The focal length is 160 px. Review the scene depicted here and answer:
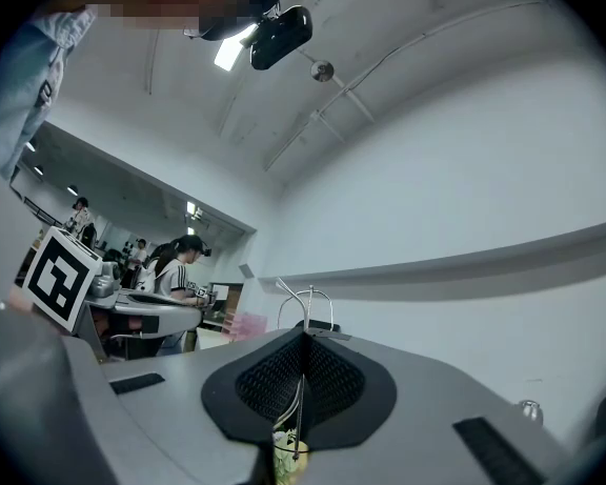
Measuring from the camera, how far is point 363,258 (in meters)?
0.816

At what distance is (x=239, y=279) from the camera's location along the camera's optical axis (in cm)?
267.3

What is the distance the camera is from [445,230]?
52.8 centimetres

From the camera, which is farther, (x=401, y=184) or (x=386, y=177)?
(x=386, y=177)

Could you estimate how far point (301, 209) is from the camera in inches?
66.46

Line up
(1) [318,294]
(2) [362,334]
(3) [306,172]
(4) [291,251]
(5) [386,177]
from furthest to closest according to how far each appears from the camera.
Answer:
(3) [306,172] > (4) [291,251] > (1) [318,294] > (5) [386,177] > (2) [362,334]

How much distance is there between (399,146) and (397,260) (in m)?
0.848

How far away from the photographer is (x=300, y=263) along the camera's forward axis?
4.169 feet

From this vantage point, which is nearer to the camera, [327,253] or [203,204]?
[327,253]

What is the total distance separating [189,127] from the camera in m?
1.720

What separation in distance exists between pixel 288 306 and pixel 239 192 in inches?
64.00

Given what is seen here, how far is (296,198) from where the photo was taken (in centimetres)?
196.3

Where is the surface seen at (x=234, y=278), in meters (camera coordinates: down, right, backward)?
(0.703, -1.371, -2.967)

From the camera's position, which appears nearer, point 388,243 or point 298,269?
point 388,243

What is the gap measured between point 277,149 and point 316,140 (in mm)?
676

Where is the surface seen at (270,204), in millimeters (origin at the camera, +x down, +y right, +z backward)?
(-565, -476, -2311)

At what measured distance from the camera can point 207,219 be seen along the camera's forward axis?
3725 mm

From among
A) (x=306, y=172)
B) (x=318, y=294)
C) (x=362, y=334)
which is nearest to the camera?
(x=362, y=334)

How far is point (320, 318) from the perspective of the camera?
104.9cm

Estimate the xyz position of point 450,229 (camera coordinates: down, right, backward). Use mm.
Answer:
(-59, 605, -510)

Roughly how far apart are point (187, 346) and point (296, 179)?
334.0 centimetres

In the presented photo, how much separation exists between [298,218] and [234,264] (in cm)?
244.5

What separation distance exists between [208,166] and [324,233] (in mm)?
1832
